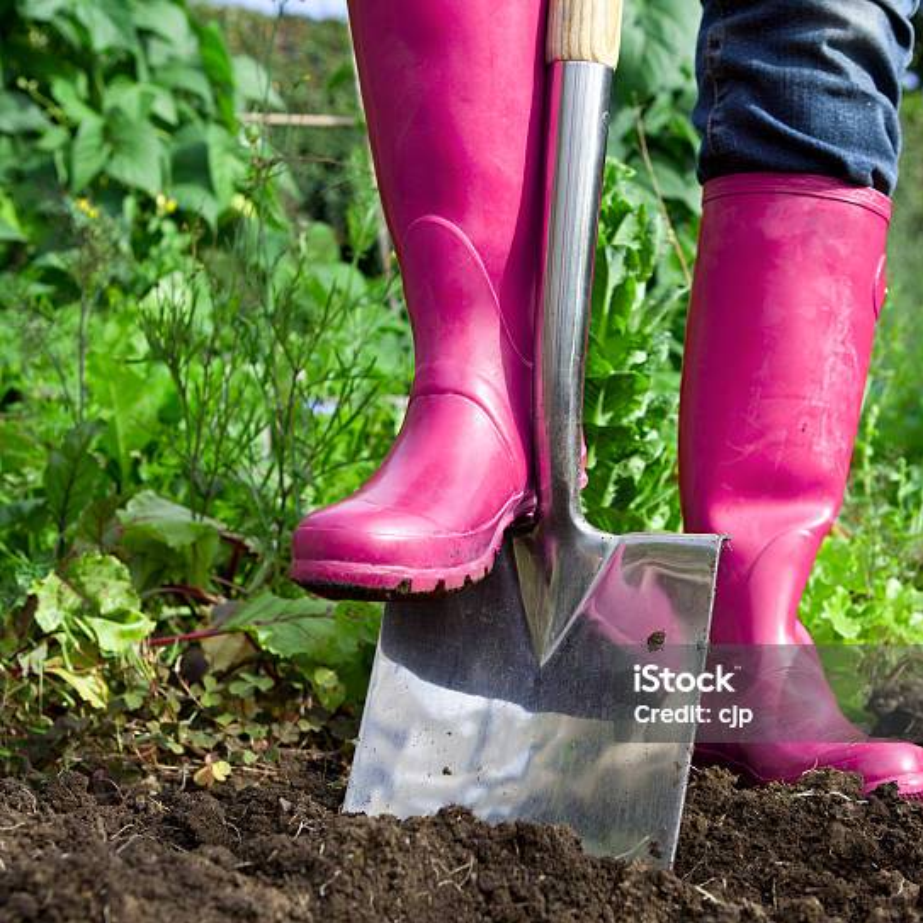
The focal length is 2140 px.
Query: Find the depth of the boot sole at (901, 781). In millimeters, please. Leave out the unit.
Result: 1248
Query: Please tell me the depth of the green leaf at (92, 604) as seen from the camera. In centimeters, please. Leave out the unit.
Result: 136.9
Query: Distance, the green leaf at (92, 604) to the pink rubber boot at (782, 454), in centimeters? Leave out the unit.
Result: 44.8
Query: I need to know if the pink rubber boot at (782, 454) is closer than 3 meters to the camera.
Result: Yes.
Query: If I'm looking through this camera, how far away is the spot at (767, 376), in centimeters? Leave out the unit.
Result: 128.3
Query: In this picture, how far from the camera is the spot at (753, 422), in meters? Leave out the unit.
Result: 1.284
